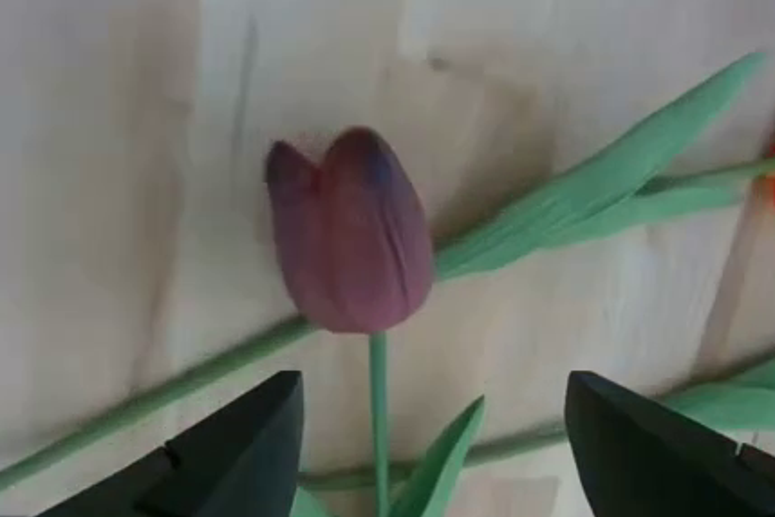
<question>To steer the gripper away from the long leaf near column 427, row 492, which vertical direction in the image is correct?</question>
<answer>up</answer>
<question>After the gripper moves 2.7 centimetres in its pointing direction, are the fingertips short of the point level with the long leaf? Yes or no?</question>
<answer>yes</answer>
